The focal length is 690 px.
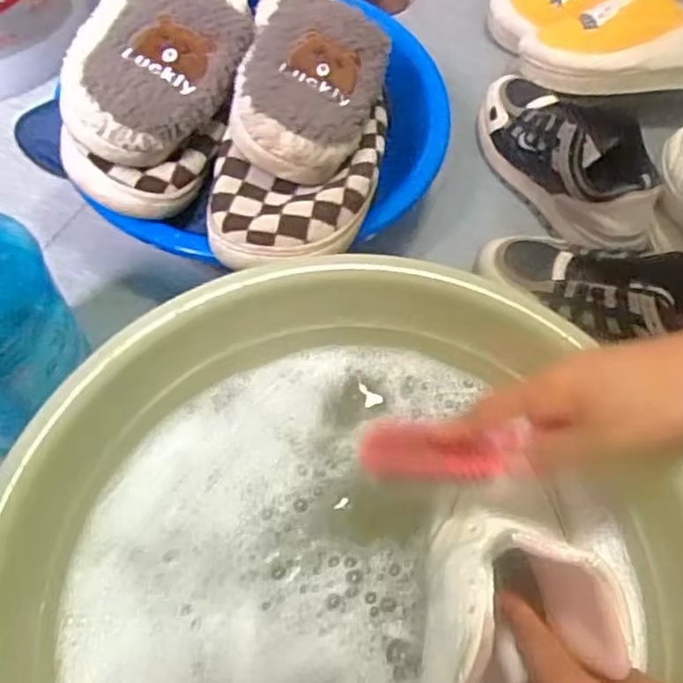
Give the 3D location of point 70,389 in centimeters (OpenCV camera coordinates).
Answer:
(-15.7, 2.7, 41.1)

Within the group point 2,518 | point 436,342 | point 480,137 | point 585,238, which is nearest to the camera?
point 2,518

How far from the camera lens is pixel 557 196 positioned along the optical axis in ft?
2.11

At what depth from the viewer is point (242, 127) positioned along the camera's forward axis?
0.50 meters

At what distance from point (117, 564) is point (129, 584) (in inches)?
0.57

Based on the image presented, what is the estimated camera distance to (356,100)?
0.53 meters

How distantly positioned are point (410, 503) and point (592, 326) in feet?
0.75

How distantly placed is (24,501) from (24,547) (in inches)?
0.98

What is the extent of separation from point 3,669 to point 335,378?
0.838ft

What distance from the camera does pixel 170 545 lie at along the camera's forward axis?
44.0 cm

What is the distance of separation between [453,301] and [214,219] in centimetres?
18.7

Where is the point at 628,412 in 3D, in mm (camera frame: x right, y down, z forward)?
(136, 34, 323)

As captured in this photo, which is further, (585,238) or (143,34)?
(585,238)

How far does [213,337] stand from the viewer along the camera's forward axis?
451mm

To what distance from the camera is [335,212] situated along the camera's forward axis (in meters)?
0.51

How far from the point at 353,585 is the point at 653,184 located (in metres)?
0.43

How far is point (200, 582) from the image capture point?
1.419 ft

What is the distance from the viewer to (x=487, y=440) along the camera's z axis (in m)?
0.38

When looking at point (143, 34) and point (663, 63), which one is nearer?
point (143, 34)

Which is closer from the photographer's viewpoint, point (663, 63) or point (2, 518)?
point (2, 518)

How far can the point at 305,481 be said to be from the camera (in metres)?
0.46

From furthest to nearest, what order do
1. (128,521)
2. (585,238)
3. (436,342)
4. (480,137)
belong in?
(480,137)
(585,238)
(436,342)
(128,521)

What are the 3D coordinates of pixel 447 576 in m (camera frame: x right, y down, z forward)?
(0.059, 0.131, 0.389)
